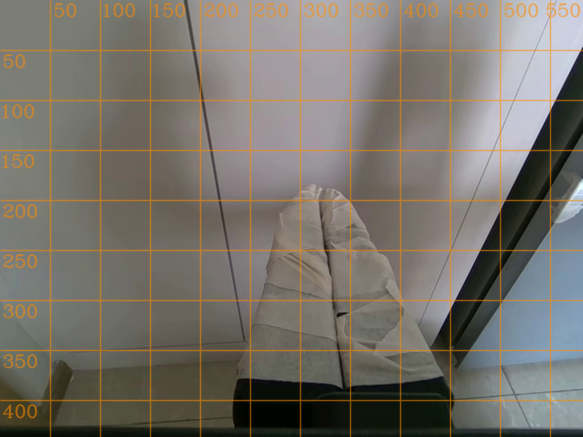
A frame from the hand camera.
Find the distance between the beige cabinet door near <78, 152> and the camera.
58.3 cm
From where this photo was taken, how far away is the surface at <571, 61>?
56.9 cm
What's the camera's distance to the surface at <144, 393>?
102.2 cm
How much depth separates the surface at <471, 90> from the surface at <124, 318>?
30.0 cm
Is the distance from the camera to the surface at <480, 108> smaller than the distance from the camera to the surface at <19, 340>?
yes
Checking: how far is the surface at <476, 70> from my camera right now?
56.1 cm
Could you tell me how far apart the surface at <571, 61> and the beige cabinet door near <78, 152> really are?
71.9 cm
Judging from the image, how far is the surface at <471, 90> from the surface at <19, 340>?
99.5 cm
